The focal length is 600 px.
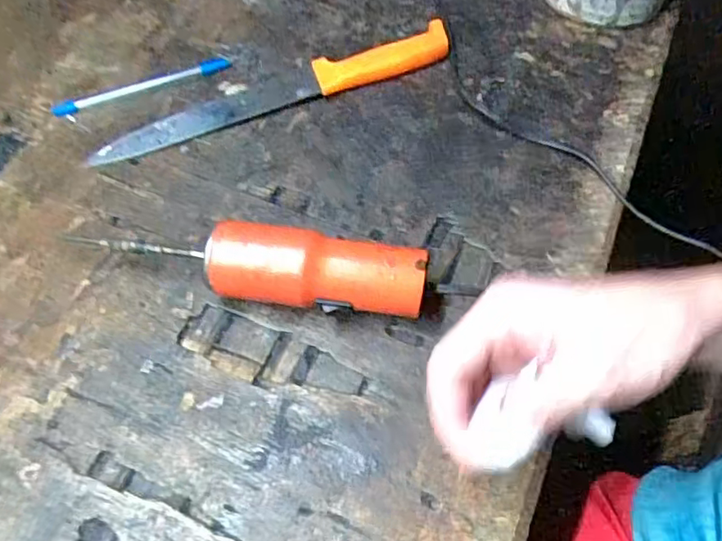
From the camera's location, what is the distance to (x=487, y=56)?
48.8 centimetres

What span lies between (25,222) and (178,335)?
0.145m

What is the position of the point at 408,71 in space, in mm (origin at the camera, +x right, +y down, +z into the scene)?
(38, -158, 474)

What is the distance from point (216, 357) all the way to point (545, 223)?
23.0 cm

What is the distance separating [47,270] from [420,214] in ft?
0.808

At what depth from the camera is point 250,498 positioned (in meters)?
0.312

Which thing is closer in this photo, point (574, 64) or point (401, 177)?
point (401, 177)

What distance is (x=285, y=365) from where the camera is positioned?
35.2 centimetres

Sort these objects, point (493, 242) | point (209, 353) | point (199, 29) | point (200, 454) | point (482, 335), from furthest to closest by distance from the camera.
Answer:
point (199, 29) > point (493, 242) > point (209, 353) > point (200, 454) > point (482, 335)

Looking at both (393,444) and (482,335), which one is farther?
(393,444)

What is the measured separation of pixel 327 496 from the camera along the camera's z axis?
311 millimetres

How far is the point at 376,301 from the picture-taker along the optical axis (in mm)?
341

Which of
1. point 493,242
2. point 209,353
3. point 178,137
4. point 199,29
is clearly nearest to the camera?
point 209,353

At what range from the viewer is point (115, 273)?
383 millimetres

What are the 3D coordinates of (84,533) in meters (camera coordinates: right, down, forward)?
(-0.140, 0.133, 0.304)

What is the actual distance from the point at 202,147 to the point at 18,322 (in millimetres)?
172

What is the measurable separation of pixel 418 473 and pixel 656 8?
0.434m

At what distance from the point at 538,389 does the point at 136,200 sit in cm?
30.0

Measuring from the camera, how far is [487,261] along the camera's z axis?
387 mm

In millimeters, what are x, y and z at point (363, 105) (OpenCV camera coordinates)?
(2, -127, 463)

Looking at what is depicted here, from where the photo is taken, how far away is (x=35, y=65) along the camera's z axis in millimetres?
492

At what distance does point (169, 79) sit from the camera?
475mm

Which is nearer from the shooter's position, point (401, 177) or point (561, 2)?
point (401, 177)
